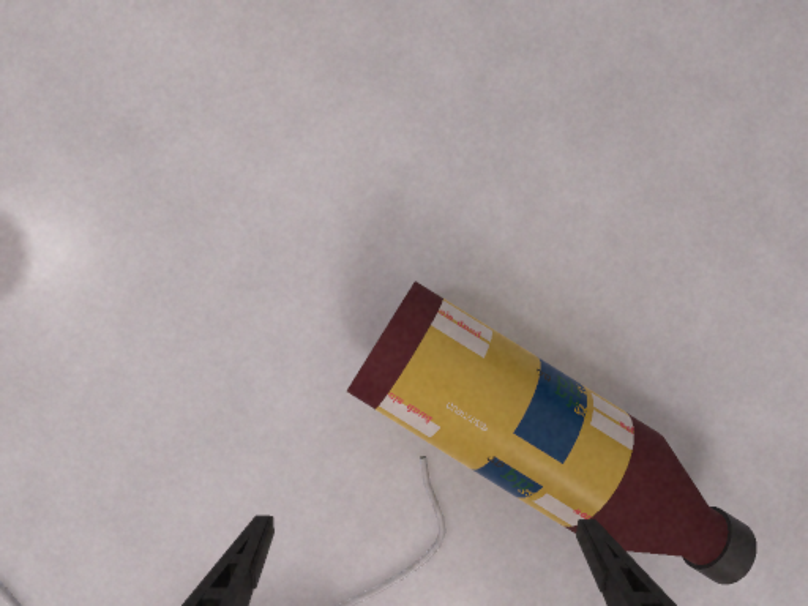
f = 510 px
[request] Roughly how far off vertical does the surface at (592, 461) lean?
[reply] 81°
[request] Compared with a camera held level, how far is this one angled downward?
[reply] 89°
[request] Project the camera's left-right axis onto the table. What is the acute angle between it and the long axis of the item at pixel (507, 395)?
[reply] 32°
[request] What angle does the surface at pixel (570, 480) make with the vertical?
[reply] 77°
